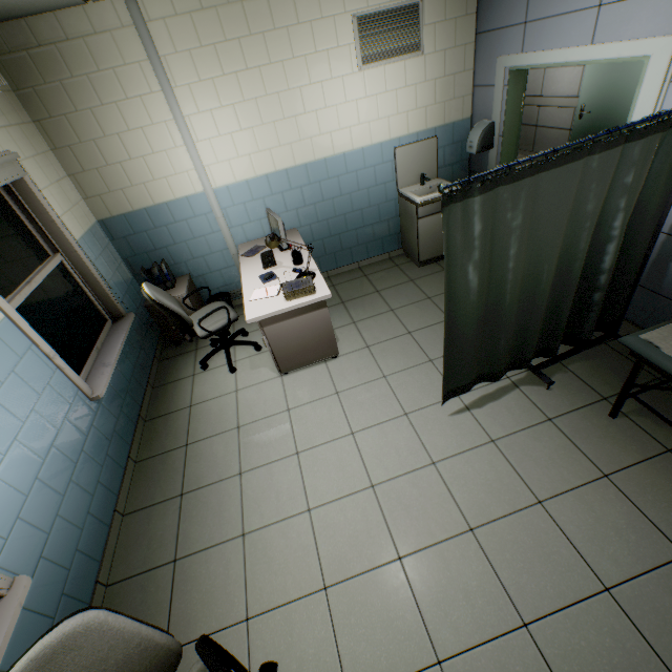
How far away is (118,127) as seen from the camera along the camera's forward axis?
350 cm

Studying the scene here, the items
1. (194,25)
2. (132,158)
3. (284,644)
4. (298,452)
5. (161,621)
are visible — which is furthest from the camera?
(132,158)

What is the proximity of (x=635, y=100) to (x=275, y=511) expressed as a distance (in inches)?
163

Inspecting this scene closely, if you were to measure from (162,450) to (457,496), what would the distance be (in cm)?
262

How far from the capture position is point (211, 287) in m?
4.75

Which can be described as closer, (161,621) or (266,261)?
(161,621)

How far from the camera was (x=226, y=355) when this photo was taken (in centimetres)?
384

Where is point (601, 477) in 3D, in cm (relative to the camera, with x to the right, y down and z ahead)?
(180, 96, 228)

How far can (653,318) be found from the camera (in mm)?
2936

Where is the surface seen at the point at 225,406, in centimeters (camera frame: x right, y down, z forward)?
(-114, 73, 346)

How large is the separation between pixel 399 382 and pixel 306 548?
1.61 m

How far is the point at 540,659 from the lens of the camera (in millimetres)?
1689

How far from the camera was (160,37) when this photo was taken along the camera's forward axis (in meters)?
3.21

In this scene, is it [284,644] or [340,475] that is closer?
[284,644]

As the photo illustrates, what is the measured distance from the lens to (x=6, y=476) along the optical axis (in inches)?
76.0

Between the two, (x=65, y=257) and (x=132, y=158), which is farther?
(x=132, y=158)

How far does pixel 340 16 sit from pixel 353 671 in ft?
17.5

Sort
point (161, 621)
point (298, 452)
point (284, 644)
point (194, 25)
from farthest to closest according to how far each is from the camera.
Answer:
point (194, 25), point (298, 452), point (161, 621), point (284, 644)

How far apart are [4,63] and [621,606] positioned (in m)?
6.09

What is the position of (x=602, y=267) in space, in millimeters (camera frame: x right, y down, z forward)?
(1937, -501, 2445)

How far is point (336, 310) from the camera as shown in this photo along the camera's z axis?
14.5ft

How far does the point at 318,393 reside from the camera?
3.36 meters

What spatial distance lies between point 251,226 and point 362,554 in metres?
3.86
